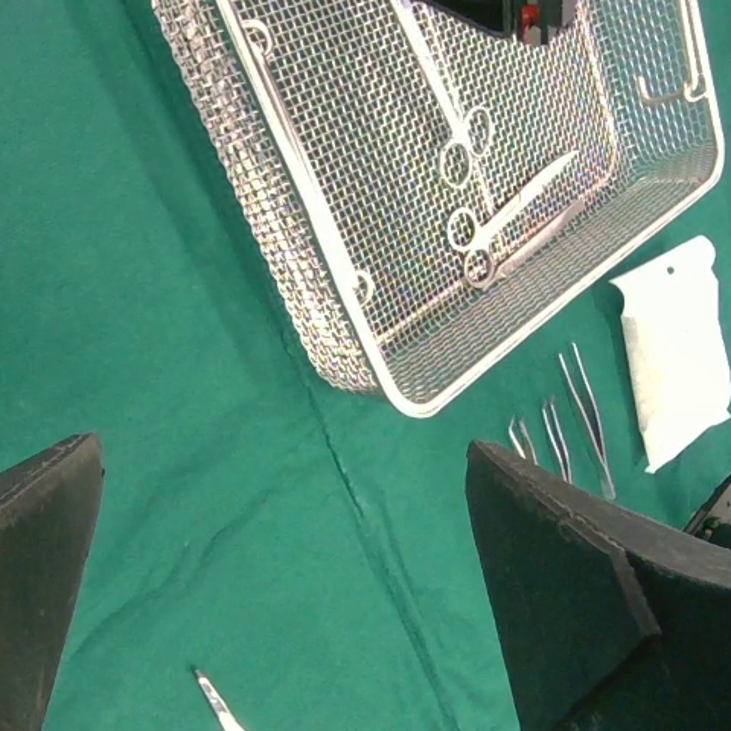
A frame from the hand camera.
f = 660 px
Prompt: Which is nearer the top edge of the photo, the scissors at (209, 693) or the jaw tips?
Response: the jaw tips

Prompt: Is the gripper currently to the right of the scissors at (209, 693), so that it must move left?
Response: yes

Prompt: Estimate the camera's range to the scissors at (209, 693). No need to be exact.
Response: about 34 cm

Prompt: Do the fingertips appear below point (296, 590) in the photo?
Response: no

